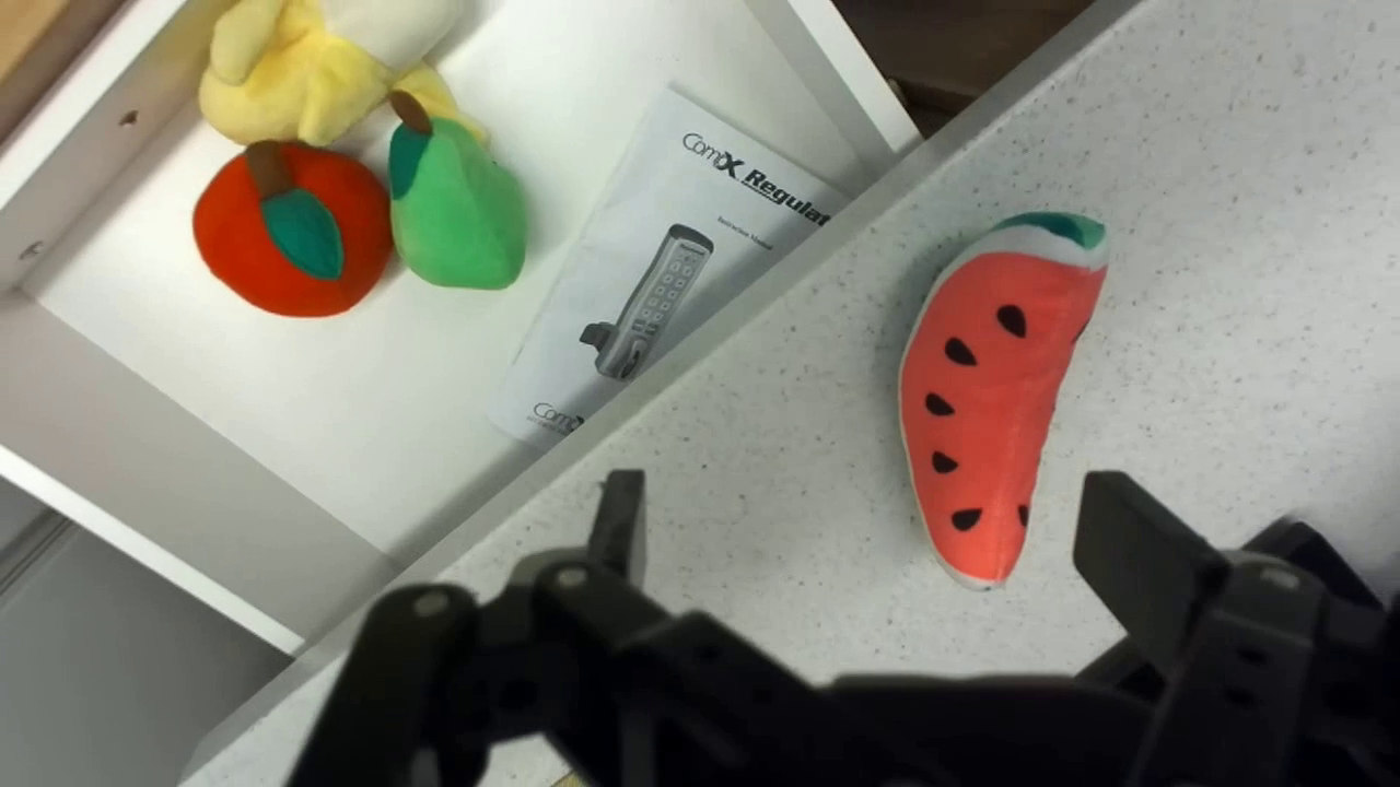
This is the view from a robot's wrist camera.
Which is nearer to the camera, would you say: the watermelon plush toy at <979, 406> or the white counter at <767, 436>? Use a full sentence.

Out of the watermelon plush toy at <979, 406> and the white counter, closest to the camera is the watermelon plush toy.

I need the width of the watermelon plush toy at <979, 406>. [cm] Use a full sentence.

The physical width of the watermelon plush toy at <979, 406> comes out to 5.0cm.

Please tell me whether the red round toy at <294, 230> or the paper manual is farther from the camera. Use a full sentence.

In terms of distance to the camera, between the red round toy at <294, 230> and the paper manual the larger belongs to the paper manual.

The yellow toy at <317, 77> from the white counter, distance, in cm? Use a full sentence.

The direct distance between the yellow toy at <317, 77> and the white counter works out to 23.4cm.

